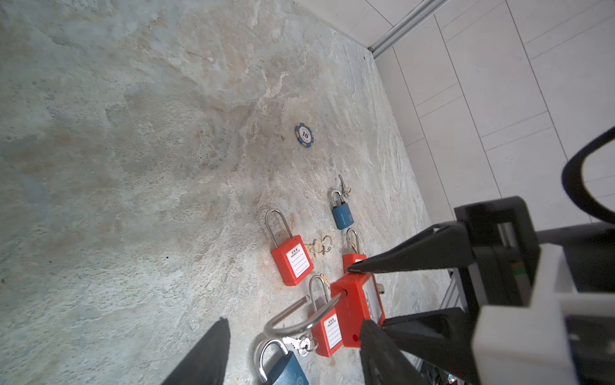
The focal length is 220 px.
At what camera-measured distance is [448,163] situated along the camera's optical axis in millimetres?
721

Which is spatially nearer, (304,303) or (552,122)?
(304,303)

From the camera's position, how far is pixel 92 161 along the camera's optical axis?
0.172 m

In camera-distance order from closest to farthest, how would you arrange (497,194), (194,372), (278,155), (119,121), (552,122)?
(194,372)
(119,121)
(278,155)
(552,122)
(497,194)

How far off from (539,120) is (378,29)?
1.562 ft

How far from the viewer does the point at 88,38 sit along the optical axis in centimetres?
19.6

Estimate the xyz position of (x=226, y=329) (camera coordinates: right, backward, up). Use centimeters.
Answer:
(-3.2, -8.4, -5.0)

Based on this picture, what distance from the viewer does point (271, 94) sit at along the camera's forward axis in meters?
0.349

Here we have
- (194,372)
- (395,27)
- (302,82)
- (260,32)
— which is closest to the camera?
(194,372)

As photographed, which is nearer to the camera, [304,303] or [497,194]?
[304,303]

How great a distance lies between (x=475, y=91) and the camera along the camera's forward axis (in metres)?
0.657

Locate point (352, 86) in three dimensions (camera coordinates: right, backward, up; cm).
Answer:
(10.8, -56.9, 24.1)

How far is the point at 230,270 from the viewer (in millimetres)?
226

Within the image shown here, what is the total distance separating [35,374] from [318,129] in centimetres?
40.4

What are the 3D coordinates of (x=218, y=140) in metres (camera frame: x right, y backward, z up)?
(-0.106, -0.260, 0.056)

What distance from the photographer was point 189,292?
194 mm

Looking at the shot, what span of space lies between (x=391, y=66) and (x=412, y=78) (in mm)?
82

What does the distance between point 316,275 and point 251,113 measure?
227mm

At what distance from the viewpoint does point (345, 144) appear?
0.465 meters

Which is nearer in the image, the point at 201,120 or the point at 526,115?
the point at 201,120

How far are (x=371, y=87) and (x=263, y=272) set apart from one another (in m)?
0.588

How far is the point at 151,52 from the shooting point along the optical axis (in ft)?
0.766

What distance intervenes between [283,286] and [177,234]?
133mm
